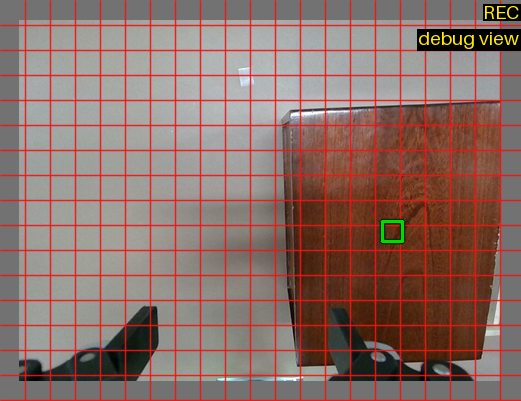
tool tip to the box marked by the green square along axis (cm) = 19.6
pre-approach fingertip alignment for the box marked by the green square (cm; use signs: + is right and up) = [+17.0, +1.1]
